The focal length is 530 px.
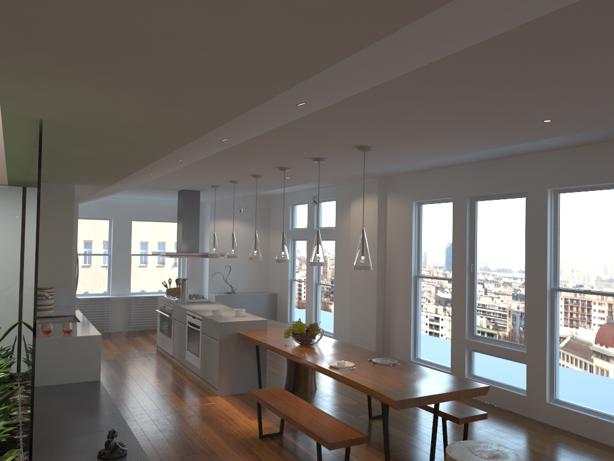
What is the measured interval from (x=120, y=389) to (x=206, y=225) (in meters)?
4.86

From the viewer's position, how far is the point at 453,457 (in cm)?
337

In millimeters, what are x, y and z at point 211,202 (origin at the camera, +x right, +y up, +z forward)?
(-1877, 551, 10499)

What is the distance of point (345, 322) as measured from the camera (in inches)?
334

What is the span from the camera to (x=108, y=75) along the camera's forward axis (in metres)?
1.72

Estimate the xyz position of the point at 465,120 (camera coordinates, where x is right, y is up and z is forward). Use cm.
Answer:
(99, 69, 332)

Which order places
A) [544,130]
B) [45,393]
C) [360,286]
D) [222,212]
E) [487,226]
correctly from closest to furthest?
1. [544,130]
2. [45,393]
3. [487,226]
4. [360,286]
5. [222,212]

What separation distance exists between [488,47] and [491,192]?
13.5 feet

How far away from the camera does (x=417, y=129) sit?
362 centimetres

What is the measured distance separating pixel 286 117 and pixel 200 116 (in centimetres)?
87

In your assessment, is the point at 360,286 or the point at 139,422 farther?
the point at 360,286

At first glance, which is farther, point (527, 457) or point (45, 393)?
point (45, 393)

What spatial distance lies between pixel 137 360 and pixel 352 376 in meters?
4.58

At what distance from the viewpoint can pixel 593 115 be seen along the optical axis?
10.3 feet

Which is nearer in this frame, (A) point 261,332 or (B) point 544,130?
(B) point 544,130

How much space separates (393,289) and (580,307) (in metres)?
2.75

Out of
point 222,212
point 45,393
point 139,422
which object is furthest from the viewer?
point 222,212

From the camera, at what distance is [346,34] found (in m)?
1.34

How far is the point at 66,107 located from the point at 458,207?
5109mm

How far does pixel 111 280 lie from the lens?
10082mm

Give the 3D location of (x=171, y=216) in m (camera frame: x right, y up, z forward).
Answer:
(-2.71, 0.28, 10.65)

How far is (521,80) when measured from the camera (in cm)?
251

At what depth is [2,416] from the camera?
3453 mm
